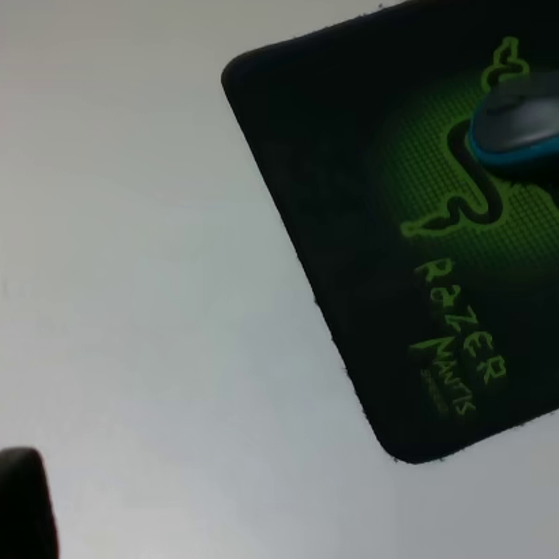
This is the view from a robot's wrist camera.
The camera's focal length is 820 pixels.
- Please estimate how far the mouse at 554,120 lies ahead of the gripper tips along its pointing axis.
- 31.7 cm
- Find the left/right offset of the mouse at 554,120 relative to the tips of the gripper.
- right: 9.4 cm
